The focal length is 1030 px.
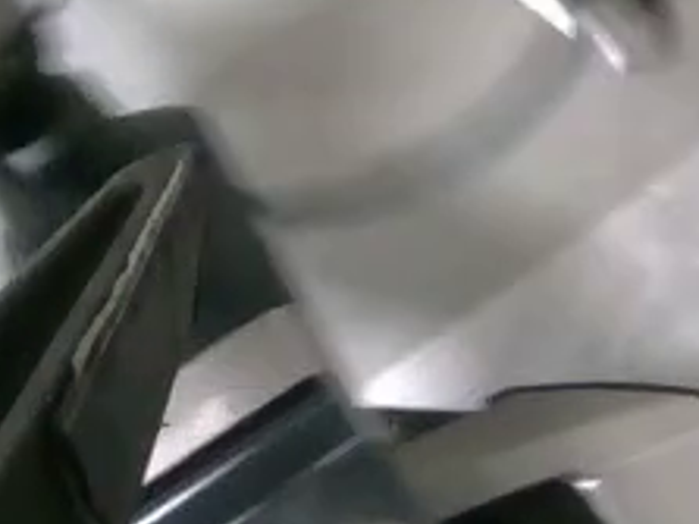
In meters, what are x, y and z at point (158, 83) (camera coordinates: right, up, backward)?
(-0.140, 0.137, -0.814)

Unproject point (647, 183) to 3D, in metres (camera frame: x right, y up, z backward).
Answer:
(0.315, 0.083, -1.056)

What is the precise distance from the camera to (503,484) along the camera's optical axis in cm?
69.4

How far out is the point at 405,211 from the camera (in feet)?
3.195

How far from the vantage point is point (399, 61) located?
858mm

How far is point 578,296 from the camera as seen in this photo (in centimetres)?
103.4

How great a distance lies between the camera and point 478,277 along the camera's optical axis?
1.068m

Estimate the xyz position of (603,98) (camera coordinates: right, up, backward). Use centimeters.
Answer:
(24.3, 15.6, -95.8)

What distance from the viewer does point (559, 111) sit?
3.114 feet

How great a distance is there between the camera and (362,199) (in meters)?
0.947

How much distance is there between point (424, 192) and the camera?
3.159ft

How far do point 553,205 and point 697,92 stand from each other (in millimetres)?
186

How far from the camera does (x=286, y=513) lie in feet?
1.667

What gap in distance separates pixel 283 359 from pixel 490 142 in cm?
48.1
